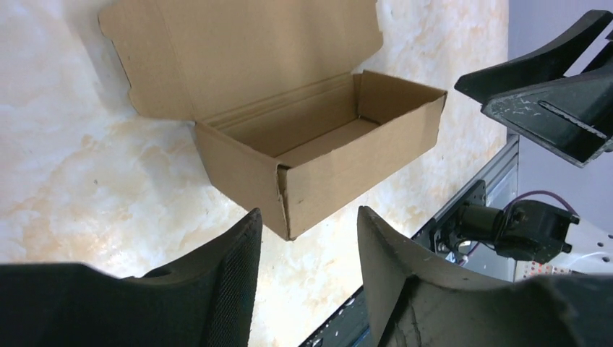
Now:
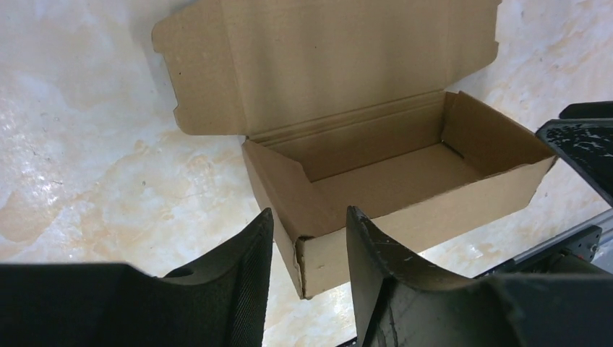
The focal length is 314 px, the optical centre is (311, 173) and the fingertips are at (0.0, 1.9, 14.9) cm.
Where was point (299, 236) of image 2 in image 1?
[278, 164]
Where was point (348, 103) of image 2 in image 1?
[278, 87]
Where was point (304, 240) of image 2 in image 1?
[286, 169]
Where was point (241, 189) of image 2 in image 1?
[197, 178]
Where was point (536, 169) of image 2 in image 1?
[435, 109]
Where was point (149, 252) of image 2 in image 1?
[109, 261]
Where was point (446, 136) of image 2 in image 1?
[361, 110]
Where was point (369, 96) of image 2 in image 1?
[294, 80]
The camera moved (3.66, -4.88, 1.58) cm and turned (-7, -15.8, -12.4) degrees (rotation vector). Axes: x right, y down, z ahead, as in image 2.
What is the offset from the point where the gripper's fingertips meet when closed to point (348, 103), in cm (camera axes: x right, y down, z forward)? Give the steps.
In image 1: (278, 87)
Lens distortion: small
Without the rotation = (278, 87) rotated by (7, 15.8, 12.4) degrees = (390, 46)
Disparity in y = 46 − 103 = -57 px
Pixels from centre = 46 − 173 = -127 px
Depth = (focal length × move down − pixels from centre × move ahead) / disparity = (314 × (-4.88) − (-127) × 1.58) / (-57) = (-1532.32 − (-200.66)) / (-57) = -1331.66 / (-57) = 23.4 cm
Right of the camera = (x − centre x) × depth / focal length = (348 − 311) × 23.4 / 314 = 2.8 cm
Down from the camera = (y − centre y) × depth / focal length = (103 − 173) × 23.4 / 314 = -5.2 cm
Offset = (right, down, depth) − fingertips = (2.8, -5.2, 23.4) − (0.0, 1.9, 14.9) = (2.8, -7.1, 8.5) cm
Between the fingers? no
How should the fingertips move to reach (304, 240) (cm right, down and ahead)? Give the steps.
In image 1: (286, 169)
Lens distortion: small
Without the rotation = (286, 169) rotated by (7, 15.8, 12.4) degrees = (379, 134)
Disparity in y = 134 − 240 = -106 px
Pixels from centre = 134 − 173 = -39 px
Depth = (focal length × move down − pixels from centre × move ahead) / disparity = (314 × (-4.88) − (-39) × 1.58) / (-106) = (-1532.32 − (-61.62)) / (-106) = -1470.7 / (-106) = 13.9 cm
Right of the camera = (x − centre x) × depth / focal length = (304 − 311) × 13.9 / 314 = -0.3 cm
Down from the camera = (y − centre y) × depth / focal length = (240 − 173) × 13.9 / 314 = 3.0 cm
Offset = (right, down, depth) − fingertips = (-0.3, 3.0, 13.9) − (0.0, 1.9, 14.9) = (-0.3, 1.1, -1.0) cm
Between the fingers? yes
